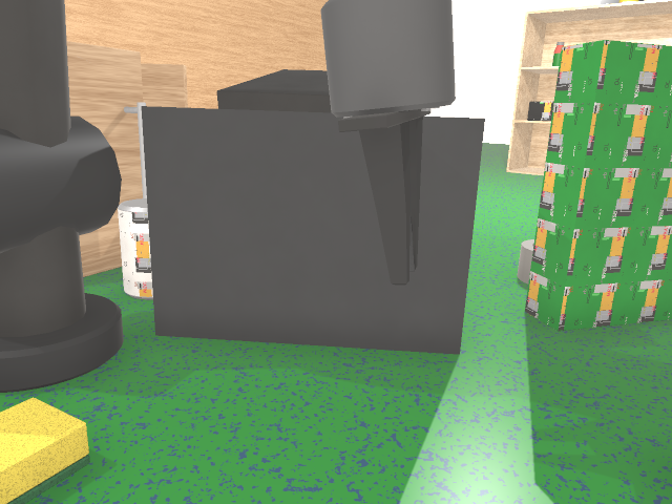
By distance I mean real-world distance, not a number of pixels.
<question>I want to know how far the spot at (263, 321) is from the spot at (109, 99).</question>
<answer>38.1cm</answer>
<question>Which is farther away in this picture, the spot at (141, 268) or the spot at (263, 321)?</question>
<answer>the spot at (141, 268)</answer>
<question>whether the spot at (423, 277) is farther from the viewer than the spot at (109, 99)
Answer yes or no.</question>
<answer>no</answer>
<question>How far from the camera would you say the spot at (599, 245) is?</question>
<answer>53.8cm</answer>
